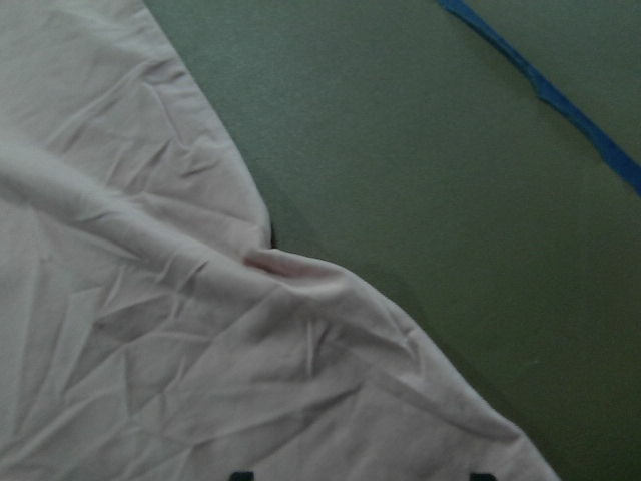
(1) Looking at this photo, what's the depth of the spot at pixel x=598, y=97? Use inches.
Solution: 8.3 inches
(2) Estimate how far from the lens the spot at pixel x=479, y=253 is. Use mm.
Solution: 194 millimeters
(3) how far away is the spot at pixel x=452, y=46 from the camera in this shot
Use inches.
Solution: 8.8 inches
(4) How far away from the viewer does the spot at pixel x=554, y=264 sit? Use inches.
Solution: 7.5 inches
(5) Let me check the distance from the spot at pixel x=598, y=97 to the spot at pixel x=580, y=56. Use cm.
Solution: 2.3 centimeters
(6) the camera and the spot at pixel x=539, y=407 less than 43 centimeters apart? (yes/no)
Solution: yes
